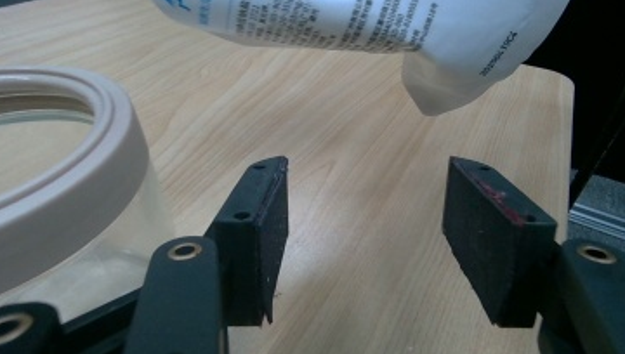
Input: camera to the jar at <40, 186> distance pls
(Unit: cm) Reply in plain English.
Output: As far as I can tell, the jar at <40, 186> is 8.0 cm from the camera.
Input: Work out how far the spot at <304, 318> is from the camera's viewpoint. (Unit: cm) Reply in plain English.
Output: The distance between the camera and the spot at <304, 318> comes out to 15.6 cm.
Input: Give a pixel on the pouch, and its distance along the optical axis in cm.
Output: <381, 0>, 12.5 cm
